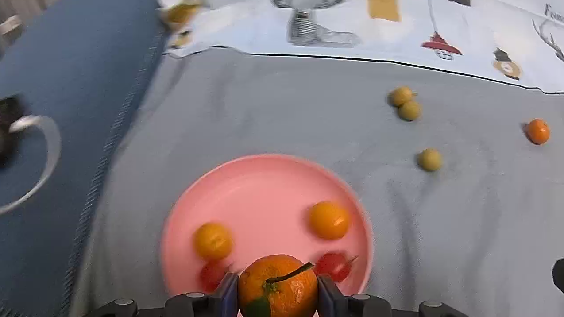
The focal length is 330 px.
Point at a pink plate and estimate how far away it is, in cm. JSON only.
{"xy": [262, 185], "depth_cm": 35.3}
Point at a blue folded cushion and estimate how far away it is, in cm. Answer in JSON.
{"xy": [67, 92], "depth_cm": 28.3}
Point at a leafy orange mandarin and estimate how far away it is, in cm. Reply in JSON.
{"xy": [278, 300], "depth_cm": 12.5}
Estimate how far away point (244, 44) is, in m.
0.495
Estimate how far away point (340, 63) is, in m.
0.473
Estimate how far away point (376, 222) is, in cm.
33.8
